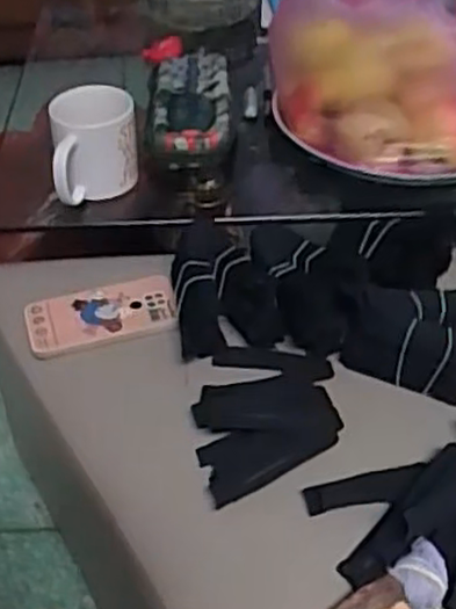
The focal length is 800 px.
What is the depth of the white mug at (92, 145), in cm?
84.9
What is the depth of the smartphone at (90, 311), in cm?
80.1
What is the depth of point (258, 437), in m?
0.688
